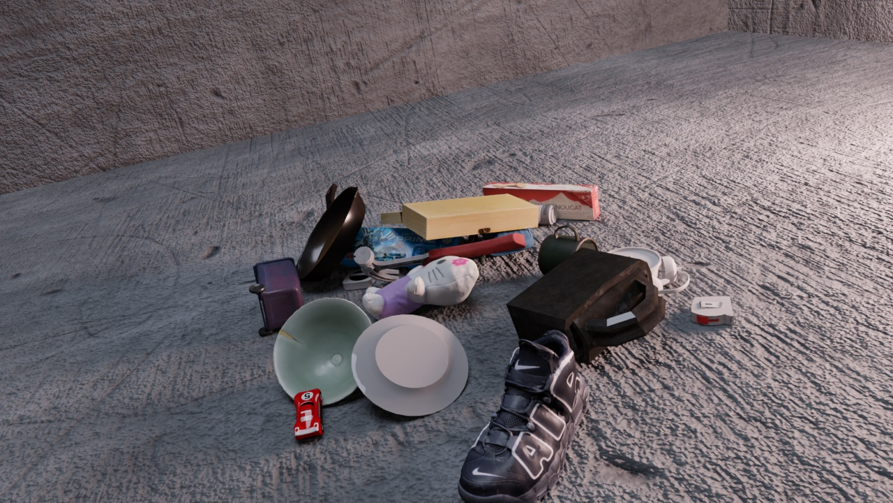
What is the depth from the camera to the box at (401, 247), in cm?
137.0
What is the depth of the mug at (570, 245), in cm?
116.1
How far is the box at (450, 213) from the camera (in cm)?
133.4
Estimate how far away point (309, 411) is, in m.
0.90
